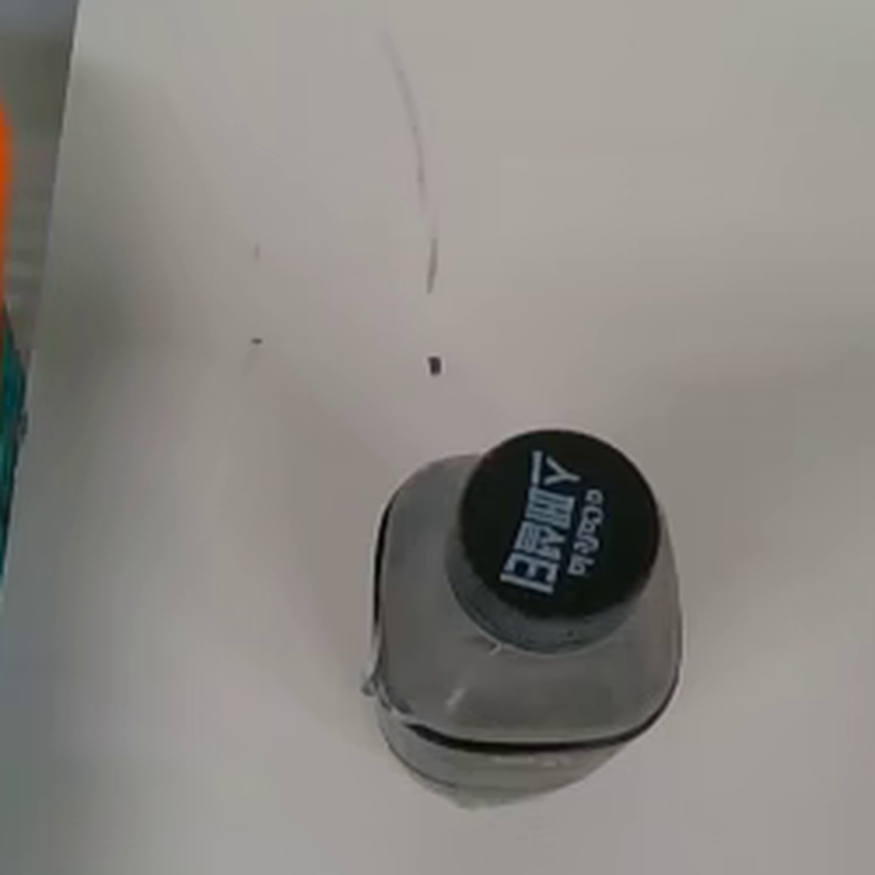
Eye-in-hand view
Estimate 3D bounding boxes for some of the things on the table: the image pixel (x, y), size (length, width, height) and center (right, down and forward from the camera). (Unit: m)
- clear bottle with black cap: [526, 593]; [0.059, 0.055, 0.167]; [0.015, 0.056, 0.321] m

